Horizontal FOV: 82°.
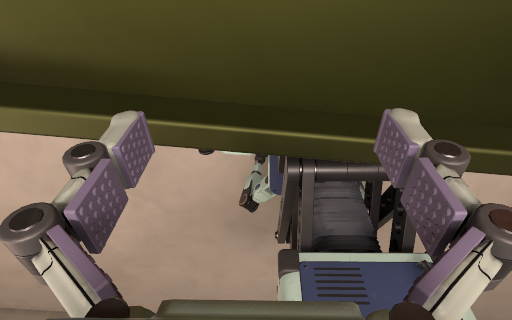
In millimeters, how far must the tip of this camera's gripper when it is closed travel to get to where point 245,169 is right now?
1210

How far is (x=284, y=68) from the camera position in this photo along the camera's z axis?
281mm

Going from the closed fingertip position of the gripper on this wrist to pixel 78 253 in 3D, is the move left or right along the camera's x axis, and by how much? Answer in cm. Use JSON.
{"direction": "left", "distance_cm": 4.9}

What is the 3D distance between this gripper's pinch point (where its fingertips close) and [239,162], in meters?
1.19

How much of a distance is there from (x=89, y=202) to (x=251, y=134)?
0.605 feet

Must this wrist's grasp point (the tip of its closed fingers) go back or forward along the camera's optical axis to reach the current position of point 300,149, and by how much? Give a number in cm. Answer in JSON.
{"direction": "forward", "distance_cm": 13.8}

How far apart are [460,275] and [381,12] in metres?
0.24

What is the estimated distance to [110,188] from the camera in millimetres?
107

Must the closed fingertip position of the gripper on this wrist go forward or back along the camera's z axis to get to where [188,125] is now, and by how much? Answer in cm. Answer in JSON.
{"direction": "forward", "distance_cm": 12.5}

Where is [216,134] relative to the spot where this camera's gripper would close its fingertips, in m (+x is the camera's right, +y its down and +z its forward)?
(-0.039, -0.009, 0.130)

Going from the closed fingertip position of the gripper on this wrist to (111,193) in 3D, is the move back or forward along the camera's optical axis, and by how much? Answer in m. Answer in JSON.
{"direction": "back", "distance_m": 0.032}

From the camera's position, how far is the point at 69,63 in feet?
0.93

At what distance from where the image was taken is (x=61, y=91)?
287 mm

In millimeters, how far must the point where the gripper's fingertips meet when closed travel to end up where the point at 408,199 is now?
68

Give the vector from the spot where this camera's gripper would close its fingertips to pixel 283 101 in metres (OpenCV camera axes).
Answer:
(0.025, -0.045, 0.163)

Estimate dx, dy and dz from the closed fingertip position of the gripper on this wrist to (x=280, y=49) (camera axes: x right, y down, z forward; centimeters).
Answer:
(1.9, -8.6, 13.0)

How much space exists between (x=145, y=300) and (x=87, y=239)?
2404 millimetres

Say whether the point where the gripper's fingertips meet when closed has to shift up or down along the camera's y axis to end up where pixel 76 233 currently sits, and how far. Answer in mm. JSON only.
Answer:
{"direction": "down", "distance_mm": 39}

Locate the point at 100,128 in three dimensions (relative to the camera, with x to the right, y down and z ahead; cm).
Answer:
(-14.1, -2.9, 26.8)

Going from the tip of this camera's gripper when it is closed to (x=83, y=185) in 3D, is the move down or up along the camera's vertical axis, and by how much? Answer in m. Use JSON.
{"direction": "down", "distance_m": 0.023}
